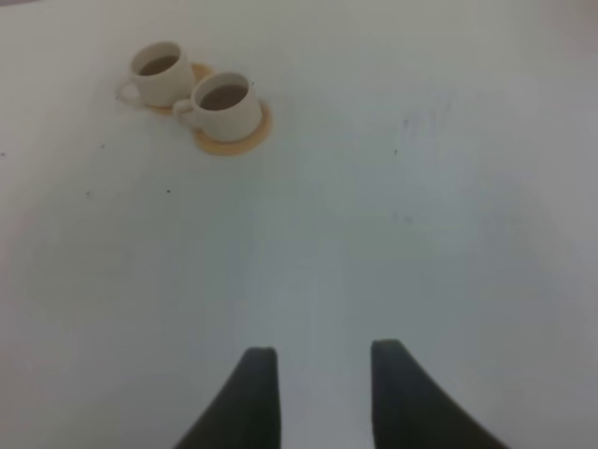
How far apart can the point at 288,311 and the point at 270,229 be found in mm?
69

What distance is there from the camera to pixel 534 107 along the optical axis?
0.432 meters

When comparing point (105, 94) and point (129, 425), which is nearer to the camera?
point (129, 425)

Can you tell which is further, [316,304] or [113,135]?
[113,135]

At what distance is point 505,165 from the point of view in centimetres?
40.1

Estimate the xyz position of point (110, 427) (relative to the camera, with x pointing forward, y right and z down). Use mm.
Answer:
(330, -108, 115)

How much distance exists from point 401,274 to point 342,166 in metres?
0.107

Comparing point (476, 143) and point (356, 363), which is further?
point (476, 143)

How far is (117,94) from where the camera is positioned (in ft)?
1.767

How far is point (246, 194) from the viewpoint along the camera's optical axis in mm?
428

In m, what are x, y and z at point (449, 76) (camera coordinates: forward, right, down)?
(0.471, 0.127, -0.126)

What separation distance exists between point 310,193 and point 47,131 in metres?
0.269

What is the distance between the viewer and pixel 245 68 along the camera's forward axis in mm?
530

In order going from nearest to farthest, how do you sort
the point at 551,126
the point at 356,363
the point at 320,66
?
1. the point at 356,363
2. the point at 551,126
3. the point at 320,66

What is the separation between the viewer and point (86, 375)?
354 millimetres

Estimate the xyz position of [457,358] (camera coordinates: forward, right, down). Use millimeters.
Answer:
(319, 90, 73)

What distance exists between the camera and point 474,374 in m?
0.312

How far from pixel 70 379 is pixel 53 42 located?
416 mm

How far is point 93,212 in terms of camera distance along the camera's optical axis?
1.457 feet

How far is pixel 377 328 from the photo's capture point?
339mm

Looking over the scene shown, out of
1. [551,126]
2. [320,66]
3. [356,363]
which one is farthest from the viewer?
[320,66]

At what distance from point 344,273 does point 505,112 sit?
0.611ft

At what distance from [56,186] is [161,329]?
18.4cm
